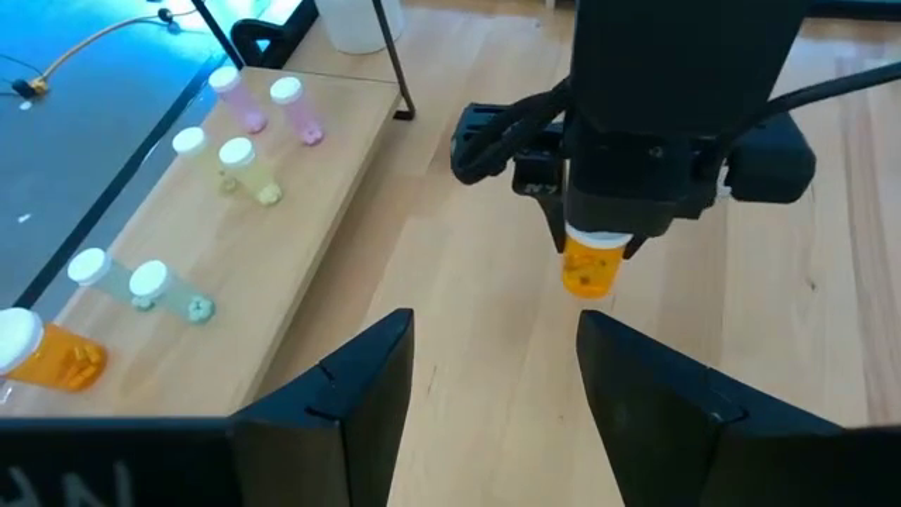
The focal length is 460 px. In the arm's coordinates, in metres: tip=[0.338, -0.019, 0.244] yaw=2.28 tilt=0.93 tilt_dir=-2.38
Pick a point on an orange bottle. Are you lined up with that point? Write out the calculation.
Orange bottle: pixel (54, 359)
Where the gripper would land if it went straight down: (498, 480)
Gap right in the image: about -0.306 m
Gap up in the image: about 0.069 m
Image right, in the arm's axes = (cos(yaw), sin(yaw)) = (cos(2.28), sin(2.28)) = (-0.651, 0.759)
Image up, in the arm's axes = (-sin(yaw), cos(yaw)) = (-0.759, -0.651)
Move = gap right * image right + gap up * image up = -0.306 * (-0.651, 0.759) + 0.069 * (-0.759, -0.651) = (0.147, -0.277) m
Target = tip + move = (0.338, -0.019) + (0.147, -0.277) = (0.485, -0.296) m
Length of the move = sqrt(0.147^2 + (-0.277)^2) = 0.314 m
Lined up (within 0.02 m)? 0.314 >= 0.02, so no
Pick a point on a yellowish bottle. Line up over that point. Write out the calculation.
Yellowish bottle: pixel (593, 251)
Where the gripper would land if it went straight down: (498, 480)
Gap right in the image: about 0.065 m
Gap up in the image: about 0.116 m
Image right, in the arm's axes = (cos(yaw), sin(yaw)) = (cos(2.28), sin(2.28)) = (-0.651, 0.759)
Image up, in the arm's axes = (-sin(yaw), cos(yaw)) = (-0.759, -0.651)
Move = gap right * image right + gap up * image up = 0.065 * (-0.651, 0.759) + 0.116 * (-0.759, -0.651) = (-0.130, -0.026) m
Target = tip + move = (0.338, -0.019) + (-0.130, -0.026) = (0.208, -0.045) m
Length of the move = sqrt((-0.130)^2 + (-0.026)^2) = 0.133 m
Lined up to begin with (within 0.02 m)? 0.133 >= 0.02, so no
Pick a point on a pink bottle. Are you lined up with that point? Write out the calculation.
Pink bottle: pixel (232, 92)
Where the gripper would land if it went straight down: (498, 480)
Gap right in the image: about -0.223 m
Gap up in the image: about 0.306 m
Image right, in the arm's axes = (cos(yaw), sin(yaw)) = (cos(2.28), sin(2.28)) = (-0.651, 0.759)
Image up, in the arm's axes = (-sin(yaw), cos(yaw)) = (-0.759, -0.651)
Move = gap right * image right + gap up * image up = -0.223 * (-0.651, 0.759) + 0.306 * (-0.759, -0.651) = (-0.087, -0.368) m
Target = tip + move = (0.338, -0.019) + (-0.087, -0.368) = (0.251, -0.387) m
Length of the move = sqrt((-0.087)^2 + (-0.368)^2) = 0.378 m
Lined up (within 0.02 m)? 0.378 >= 0.02, so no
